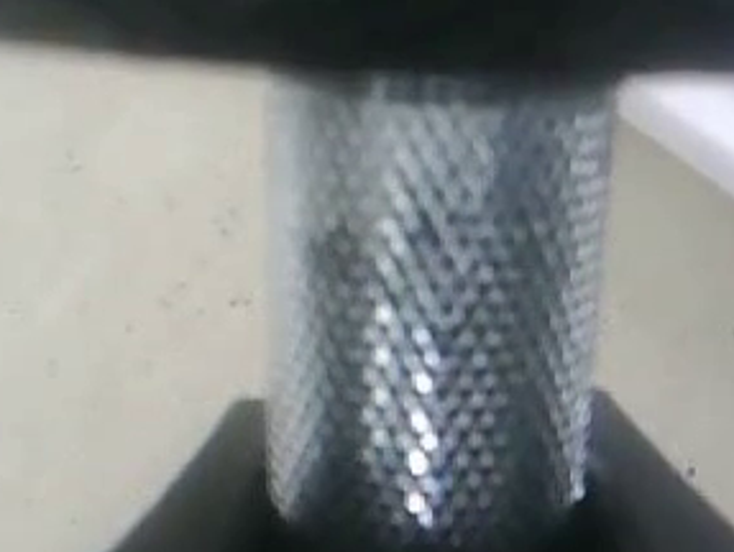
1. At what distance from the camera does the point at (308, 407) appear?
around 3.9 inches
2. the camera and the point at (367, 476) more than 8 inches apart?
no
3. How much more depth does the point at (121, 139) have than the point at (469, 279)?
around 7.7 inches
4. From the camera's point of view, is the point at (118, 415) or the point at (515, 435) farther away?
the point at (118, 415)
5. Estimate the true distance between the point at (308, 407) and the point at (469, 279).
around 0.7 inches
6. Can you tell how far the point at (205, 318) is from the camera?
around 10.3 inches
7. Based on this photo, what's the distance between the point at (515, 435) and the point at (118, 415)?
around 7.0 inches
